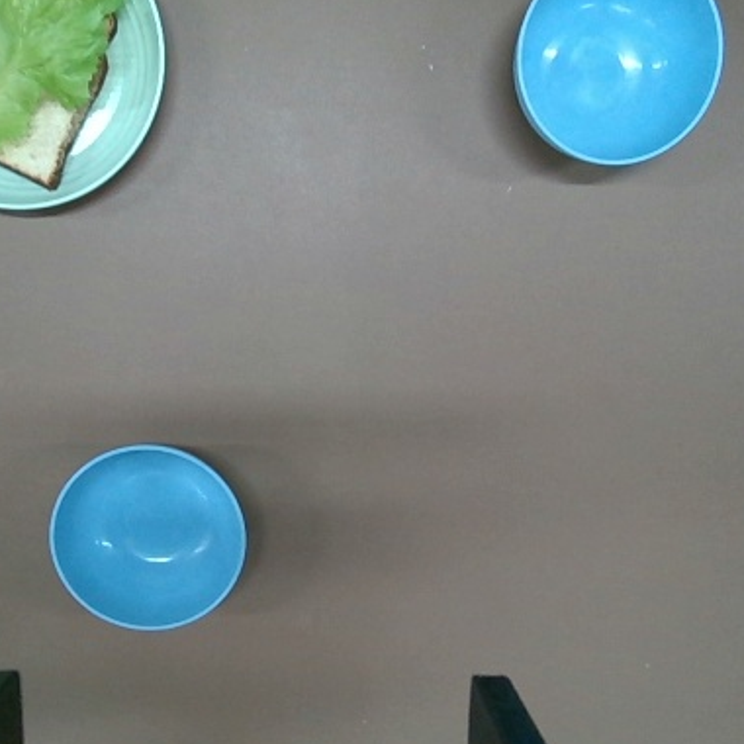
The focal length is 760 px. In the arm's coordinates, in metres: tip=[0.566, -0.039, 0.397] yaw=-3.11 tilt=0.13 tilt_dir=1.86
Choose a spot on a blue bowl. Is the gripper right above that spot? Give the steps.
Blue bowl: pixel (145, 533)
Going straight down, the gripper lands at: (265, 375)
Gap right in the picture ≈ -0.093 m
Gap up in the picture ≈ -0.116 m
Picture right, in the arm's axes = (cos(yaw), sin(yaw)) = (cos(-3.11), sin(-3.11)) = (-1.000, -0.032)
Picture up, in the arm's axes = (-sin(yaw), cos(yaw)) = (0.032, -1.000)
Move = gap right * picture right + gap up * picture up = -0.093 * (-1.000, -0.032) + (-0.116) * (0.032, -1.000) = (0.089, 0.119) m
New position = tip + move = (0.566, -0.039) + (0.089, 0.119) = (0.655, 0.080) m
Length of the move = sqrt(0.089^2 + 0.119^2) = 0.149 m
Lined up (within 0.02 m)? 0.149 >= 0.02, so no
